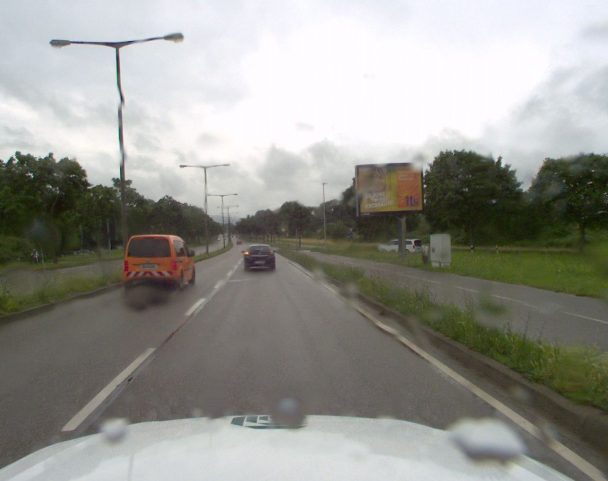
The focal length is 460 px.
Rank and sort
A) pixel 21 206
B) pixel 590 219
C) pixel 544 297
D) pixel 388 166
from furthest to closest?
pixel 590 219 → pixel 21 206 → pixel 388 166 → pixel 544 297

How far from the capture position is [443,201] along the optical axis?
53141mm

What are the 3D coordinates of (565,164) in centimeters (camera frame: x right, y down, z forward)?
(2542, -737, 4802)

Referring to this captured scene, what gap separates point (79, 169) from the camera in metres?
40.0

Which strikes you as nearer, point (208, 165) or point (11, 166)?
point (11, 166)

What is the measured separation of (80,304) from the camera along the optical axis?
10914mm

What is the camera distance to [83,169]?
4157cm

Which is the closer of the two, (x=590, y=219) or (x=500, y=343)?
(x=500, y=343)

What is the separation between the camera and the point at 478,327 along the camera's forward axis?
627 centimetres

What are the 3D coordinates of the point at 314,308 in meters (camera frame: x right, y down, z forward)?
(0.16, 1.49, 10.19)

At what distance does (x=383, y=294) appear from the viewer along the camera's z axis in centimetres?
1020

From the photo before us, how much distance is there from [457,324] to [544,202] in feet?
174

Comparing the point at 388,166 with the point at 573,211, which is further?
the point at 573,211

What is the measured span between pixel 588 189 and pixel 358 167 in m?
40.8

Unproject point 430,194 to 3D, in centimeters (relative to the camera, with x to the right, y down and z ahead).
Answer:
(1425, -532, 5476)

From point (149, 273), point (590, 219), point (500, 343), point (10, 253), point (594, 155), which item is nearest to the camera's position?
point (500, 343)

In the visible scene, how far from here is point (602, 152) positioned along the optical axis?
4958 cm

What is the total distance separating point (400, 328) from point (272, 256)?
16179mm

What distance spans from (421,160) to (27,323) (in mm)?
22134

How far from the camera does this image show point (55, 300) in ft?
35.2

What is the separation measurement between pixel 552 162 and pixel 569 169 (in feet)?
7.10

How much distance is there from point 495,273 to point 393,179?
41.4ft

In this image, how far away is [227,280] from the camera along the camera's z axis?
17580mm
